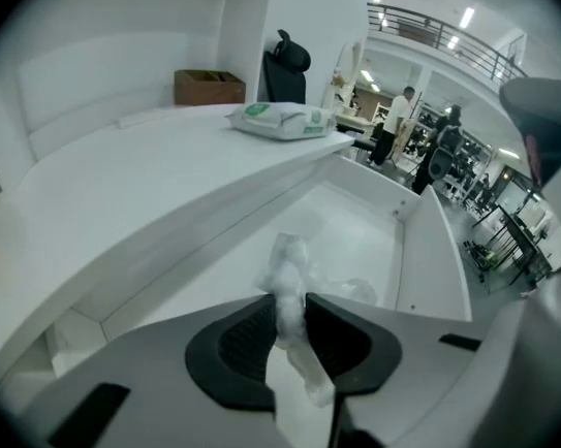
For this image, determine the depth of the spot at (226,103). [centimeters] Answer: 41.6 cm.
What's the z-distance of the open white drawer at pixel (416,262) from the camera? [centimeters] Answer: 18.9 cm.
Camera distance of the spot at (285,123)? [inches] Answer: 6.8 in.
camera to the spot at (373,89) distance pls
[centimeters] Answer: 277.6 cm.
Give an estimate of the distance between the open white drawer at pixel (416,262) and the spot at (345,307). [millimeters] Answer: 209 mm.
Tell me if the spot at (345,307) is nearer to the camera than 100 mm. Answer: Yes.
